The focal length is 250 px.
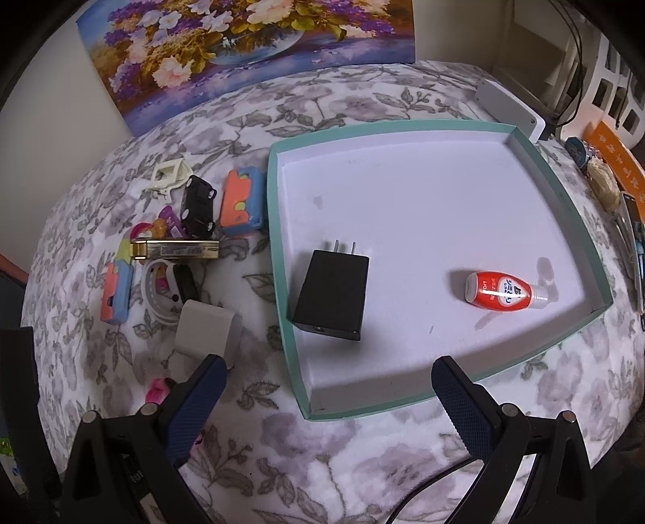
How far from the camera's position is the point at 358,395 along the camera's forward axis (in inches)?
6.02

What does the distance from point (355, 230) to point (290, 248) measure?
54 millimetres

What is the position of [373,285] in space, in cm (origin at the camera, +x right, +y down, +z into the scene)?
(3.3, 0.1, 17.6)

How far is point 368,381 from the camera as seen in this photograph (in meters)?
0.155

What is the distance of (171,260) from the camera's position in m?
0.175

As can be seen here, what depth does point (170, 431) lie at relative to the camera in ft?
0.185

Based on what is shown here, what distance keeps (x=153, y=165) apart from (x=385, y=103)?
0.347 m

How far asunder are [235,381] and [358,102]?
0.342 meters

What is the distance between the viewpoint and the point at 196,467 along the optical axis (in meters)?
0.142

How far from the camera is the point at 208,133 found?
26.3 centimetres

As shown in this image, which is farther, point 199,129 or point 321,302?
point 199,129

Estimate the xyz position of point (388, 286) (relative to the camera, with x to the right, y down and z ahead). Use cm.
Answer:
(4.4, 0.2, 17.4)

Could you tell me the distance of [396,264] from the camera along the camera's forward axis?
179mm

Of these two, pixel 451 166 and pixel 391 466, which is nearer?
pixel 391 466

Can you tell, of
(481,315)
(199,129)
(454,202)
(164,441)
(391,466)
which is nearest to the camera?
(164,441)

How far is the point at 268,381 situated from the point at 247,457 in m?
0.065

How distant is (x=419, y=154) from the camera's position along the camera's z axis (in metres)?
0.214

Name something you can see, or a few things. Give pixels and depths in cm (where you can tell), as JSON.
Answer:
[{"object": "flower painting", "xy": [250, 48]}, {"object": "orange bottle", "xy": [504, 292], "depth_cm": 14.0}, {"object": "black charger", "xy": [331, 294], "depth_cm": 14.9}, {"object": "black toy car", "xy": [198, 206], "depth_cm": 20.1}, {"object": "gold box", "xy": [177, 248], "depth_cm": 17.3}, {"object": "teal tray", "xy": [278, 258], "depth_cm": 16.7}]
